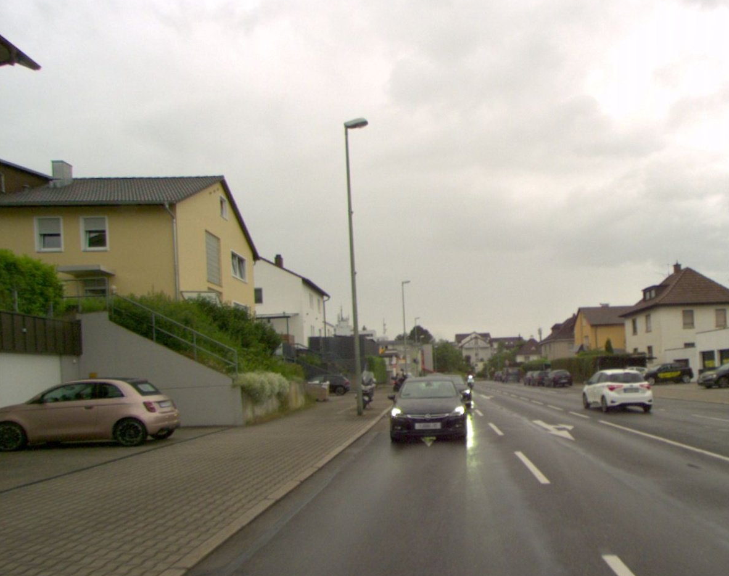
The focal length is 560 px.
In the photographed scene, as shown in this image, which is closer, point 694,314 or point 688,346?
point 688,346

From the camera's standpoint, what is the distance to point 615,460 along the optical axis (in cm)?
854

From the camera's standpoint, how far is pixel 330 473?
30.8 feet

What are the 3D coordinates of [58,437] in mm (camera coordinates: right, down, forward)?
(-6204, 3281, 13558)

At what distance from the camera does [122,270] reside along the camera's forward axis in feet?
89.1

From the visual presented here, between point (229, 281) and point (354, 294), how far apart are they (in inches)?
549

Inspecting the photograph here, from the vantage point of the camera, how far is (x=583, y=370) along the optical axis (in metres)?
47.4

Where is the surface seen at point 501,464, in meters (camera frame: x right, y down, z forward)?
(2.34, 2.97, 9.02)

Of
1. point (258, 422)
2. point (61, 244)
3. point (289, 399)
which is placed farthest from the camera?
point (61, 244)

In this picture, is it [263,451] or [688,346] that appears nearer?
[263,451]

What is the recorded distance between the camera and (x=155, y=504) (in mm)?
7803

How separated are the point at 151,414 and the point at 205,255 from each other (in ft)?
55.4

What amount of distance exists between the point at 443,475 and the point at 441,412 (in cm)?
333

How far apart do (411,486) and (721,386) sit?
81.2 ft

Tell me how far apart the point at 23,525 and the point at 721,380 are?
28.6 m

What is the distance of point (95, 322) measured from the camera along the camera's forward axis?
767 inches

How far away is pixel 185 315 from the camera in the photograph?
816 inches

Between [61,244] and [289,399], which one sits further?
[61,244]

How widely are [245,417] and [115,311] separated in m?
5.11

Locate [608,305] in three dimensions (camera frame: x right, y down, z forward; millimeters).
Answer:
(32695, 1925, 70332)

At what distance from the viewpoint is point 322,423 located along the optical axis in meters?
18.5

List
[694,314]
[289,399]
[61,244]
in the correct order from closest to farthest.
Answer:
1. [289,399]
2. [61,244]
3. [694,314]

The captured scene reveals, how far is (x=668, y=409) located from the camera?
17.2 metres
